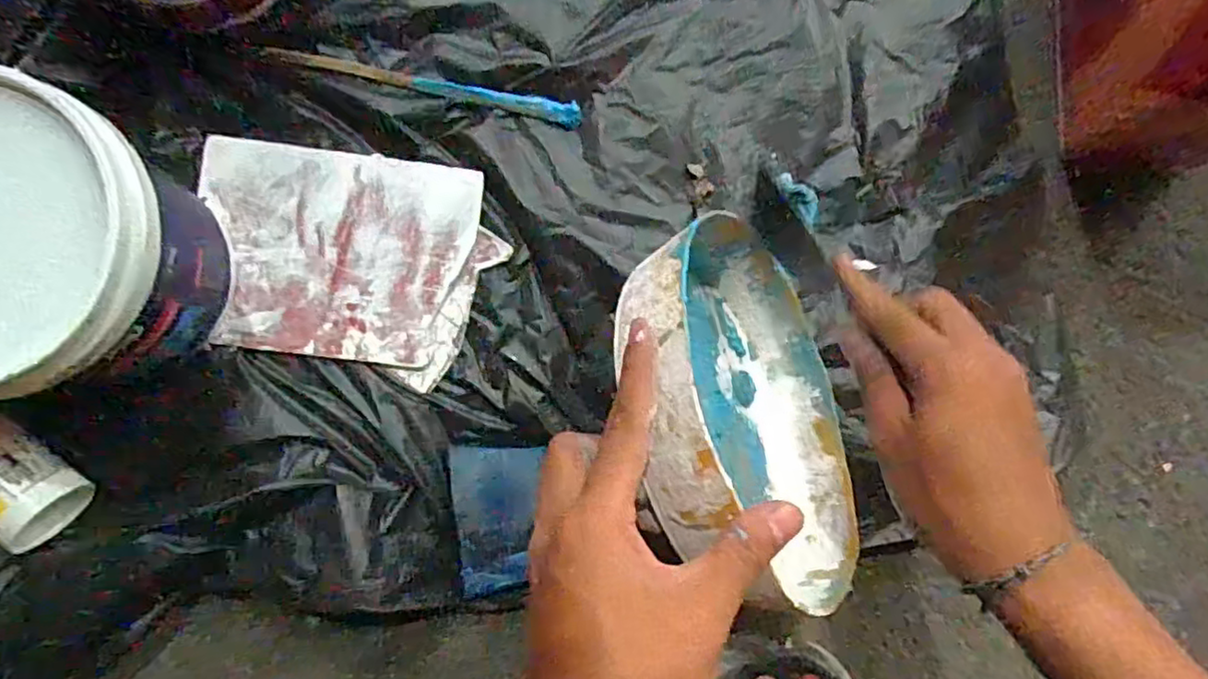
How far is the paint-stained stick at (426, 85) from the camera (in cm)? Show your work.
Opposite edges: (271, 59), (582, 118)
Physical span ≈ 20.6 cm
Span in pixels = √((582 - 271)² + (118 - 59)²) = 317 px
Focal length ≈ 670 px
Distance from the camera = focal length × physical span / span in pixels = 670 × 20.6 / 317 = 43.5 cm
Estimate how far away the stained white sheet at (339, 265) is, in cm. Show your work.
Opposite edges: (197, 190), (479, 224)
Physical span ≈ 17.9 cm
Span in pixels = √((479 - 197)² + (224 - 190)²) = 284 px
Distance from the camera = focal length × physical span / span in pixels = 670 × 17.9 / 284 = 42.2 cm
